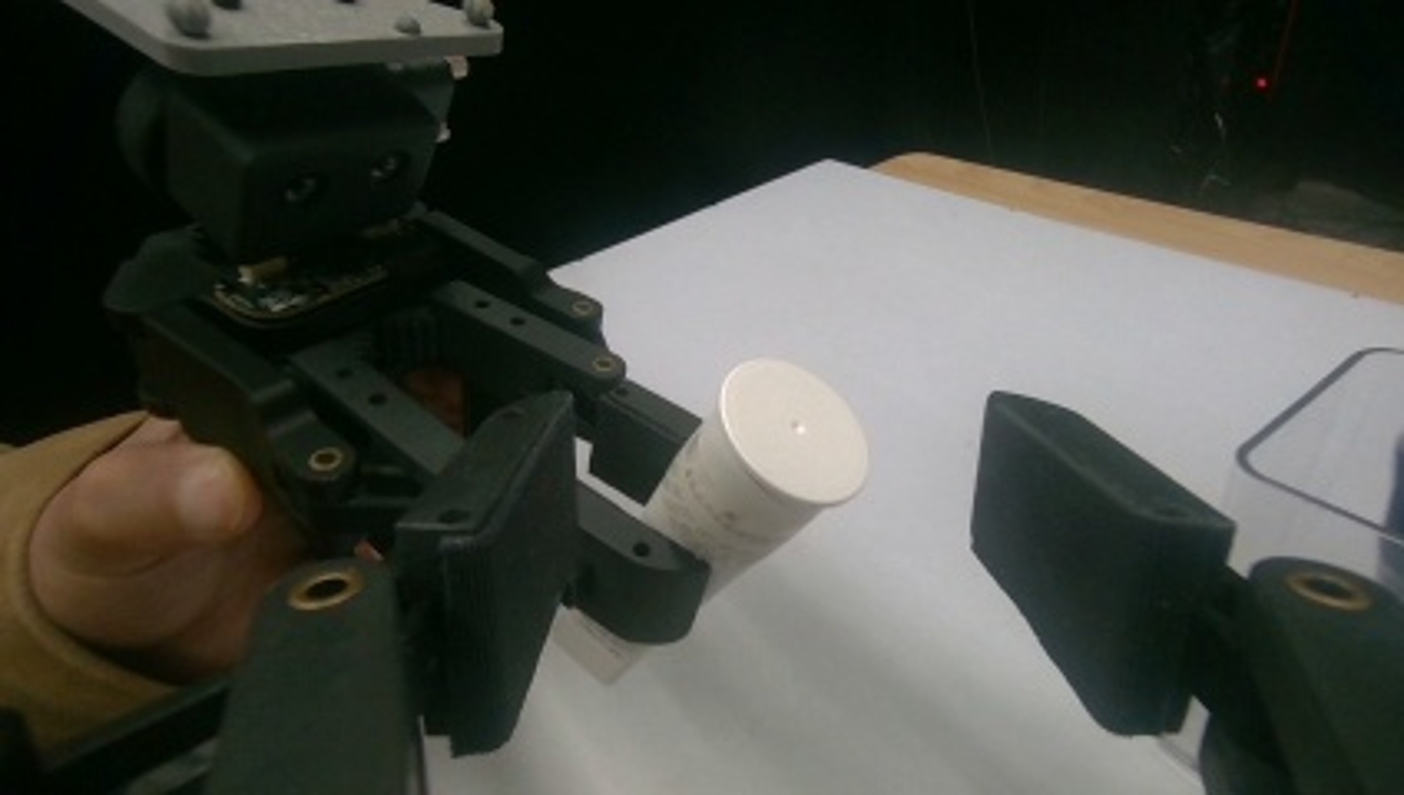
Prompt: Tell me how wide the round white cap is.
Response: 1.0 inches

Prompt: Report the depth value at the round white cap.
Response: 4.3 inches

